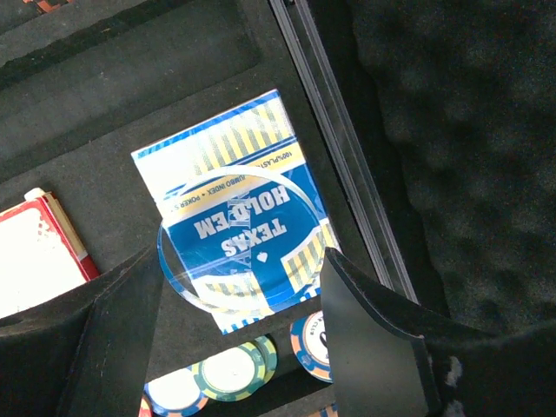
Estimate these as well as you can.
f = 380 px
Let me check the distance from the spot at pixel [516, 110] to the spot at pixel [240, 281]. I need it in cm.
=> It comes to 12.2 centimetres.
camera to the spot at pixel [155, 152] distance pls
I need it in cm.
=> 15.0 centimetres or so.
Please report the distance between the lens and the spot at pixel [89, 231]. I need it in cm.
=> Approximately 16.2 centimetres.
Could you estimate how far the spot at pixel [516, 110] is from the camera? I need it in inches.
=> The camera is 5.3 inches from the spot at pixel [516, 110].
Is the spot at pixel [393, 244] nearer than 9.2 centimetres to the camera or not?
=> no
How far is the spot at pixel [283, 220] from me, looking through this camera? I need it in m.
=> Somewhere near 0.158 metres.
